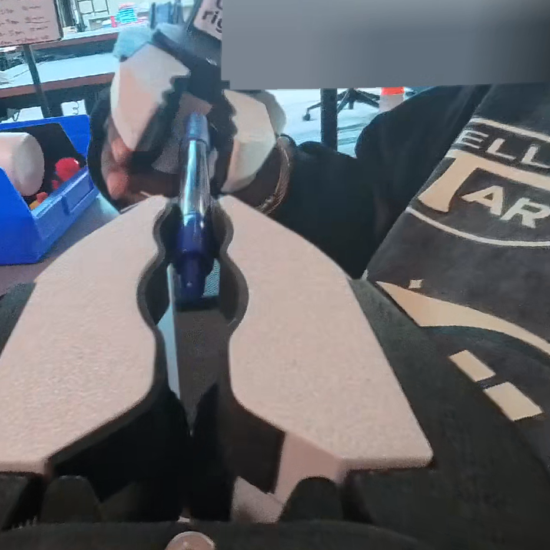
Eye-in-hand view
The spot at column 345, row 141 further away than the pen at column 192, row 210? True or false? True
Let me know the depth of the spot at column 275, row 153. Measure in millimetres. 342 mm
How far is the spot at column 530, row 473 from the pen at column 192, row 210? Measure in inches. 3.5 in
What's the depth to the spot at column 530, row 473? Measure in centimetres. 7.0 cm
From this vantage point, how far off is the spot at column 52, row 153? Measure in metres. 0.526 m
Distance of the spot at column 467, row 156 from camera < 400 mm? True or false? True
